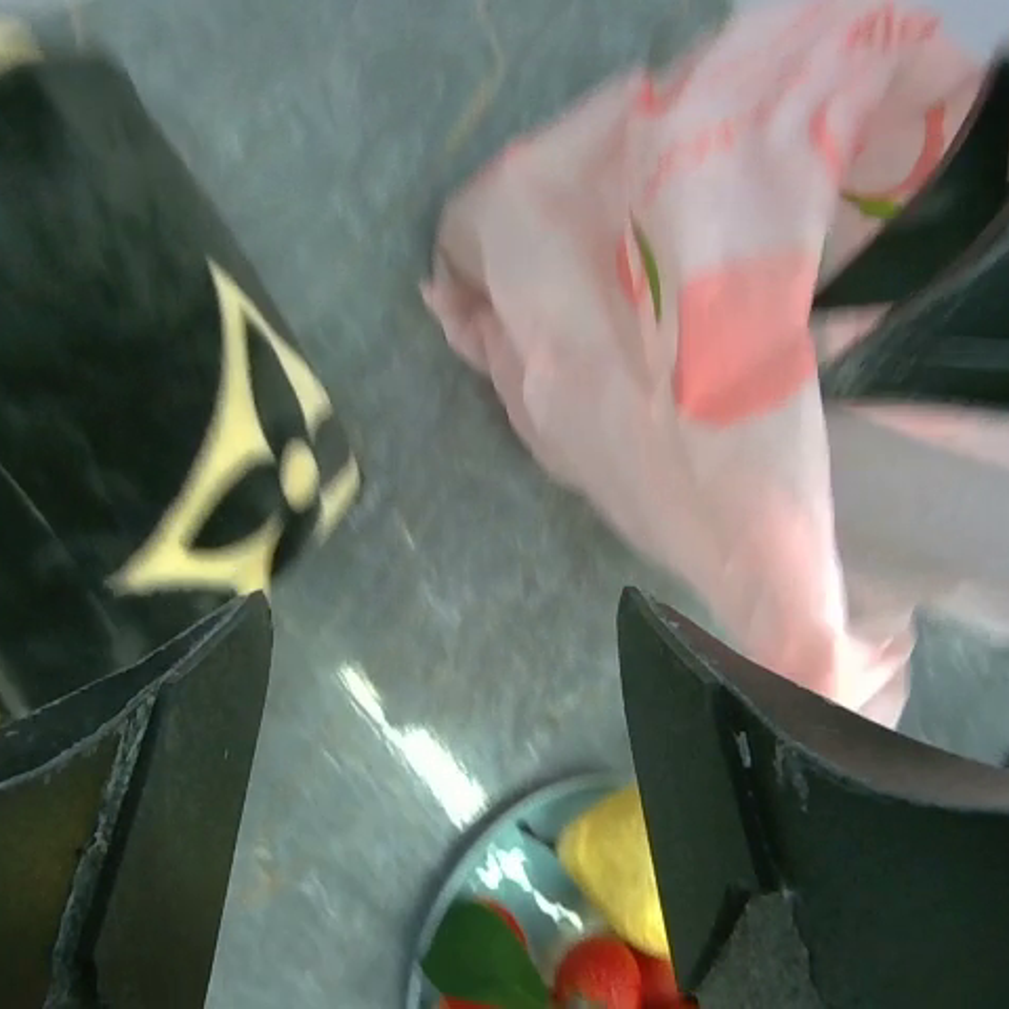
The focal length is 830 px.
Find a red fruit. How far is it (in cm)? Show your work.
Pixel: (600, 972)
Edges: (558, 972), (640, 972)
Apparent size = 640 - 558 = 82 px
True size ≈ 3.6 cm
Depth = focal length * true size / apparent size = 830 * 3.6 / 82 = 36.4 cm
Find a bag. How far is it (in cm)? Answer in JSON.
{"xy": [53, 431], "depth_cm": 30.0}
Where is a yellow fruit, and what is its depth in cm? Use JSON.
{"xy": [604, 846], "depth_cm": 37.3}
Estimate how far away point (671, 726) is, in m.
0.116
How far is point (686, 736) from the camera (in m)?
0.109
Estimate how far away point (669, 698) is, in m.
0.117
